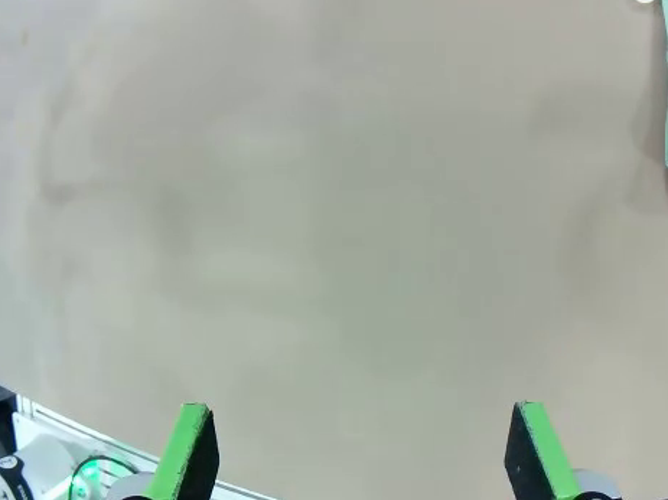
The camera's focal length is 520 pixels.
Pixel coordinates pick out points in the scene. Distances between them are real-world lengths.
Between the spot at [439, 183] and the spot at [665, 136], how far is it?
My estimate is 19.3 cm.
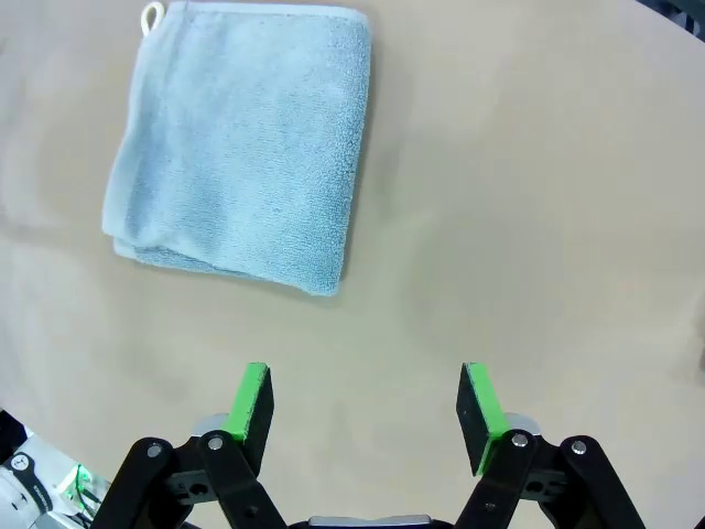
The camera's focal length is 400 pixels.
Between the spot at [35, 442] and the spot at [491, 51], how far is it?
My estimate is 86.9 cm.
